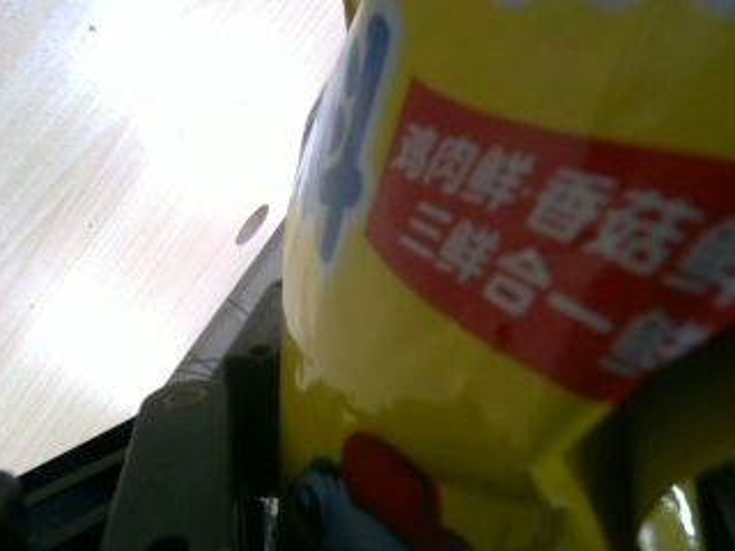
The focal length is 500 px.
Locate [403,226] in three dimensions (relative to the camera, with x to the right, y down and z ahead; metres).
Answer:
(0.004, -0.006, 0.059)

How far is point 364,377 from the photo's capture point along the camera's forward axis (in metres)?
0.065

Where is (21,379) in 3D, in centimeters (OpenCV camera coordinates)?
(-22.7, 6.9, 33.4)

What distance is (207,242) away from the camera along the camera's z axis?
45.4 cm

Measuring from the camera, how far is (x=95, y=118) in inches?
8.72

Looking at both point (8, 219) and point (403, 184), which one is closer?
point (403, 184)

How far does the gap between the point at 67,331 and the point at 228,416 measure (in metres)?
0.319

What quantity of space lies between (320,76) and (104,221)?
21.1cm

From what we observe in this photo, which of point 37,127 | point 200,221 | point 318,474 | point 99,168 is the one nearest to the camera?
point 318,474

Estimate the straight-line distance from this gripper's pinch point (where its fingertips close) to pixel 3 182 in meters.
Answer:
0.186

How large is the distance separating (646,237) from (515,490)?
0.104ft

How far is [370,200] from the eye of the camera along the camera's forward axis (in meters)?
0.062

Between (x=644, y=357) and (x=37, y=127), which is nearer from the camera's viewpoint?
(x=644, y=357)

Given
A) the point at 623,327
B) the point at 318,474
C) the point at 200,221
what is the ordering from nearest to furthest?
1. the point at 623,327
2. the point at 318,474
3. the point at 200,221

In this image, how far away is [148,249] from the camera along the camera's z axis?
0.359 meters

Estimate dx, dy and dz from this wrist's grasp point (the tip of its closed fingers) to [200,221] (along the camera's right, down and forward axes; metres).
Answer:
(-0.147, -0.050, 0.295)

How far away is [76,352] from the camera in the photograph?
1.231ft

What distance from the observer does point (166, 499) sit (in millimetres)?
63

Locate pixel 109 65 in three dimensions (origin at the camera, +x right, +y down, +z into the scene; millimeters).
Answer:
(-105, -86, 205)

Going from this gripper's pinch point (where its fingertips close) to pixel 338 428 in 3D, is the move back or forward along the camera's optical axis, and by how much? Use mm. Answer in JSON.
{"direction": "back", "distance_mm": 42}

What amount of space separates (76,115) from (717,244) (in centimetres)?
23.5

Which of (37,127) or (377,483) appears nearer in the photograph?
(377,483)

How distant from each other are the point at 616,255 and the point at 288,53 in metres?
0.327

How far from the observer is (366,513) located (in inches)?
2.64

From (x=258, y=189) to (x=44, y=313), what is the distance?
218 mm

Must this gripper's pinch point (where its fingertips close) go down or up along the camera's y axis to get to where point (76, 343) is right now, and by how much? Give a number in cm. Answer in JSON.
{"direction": "down", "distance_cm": 4.2}

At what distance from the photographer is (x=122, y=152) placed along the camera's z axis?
25.6cm
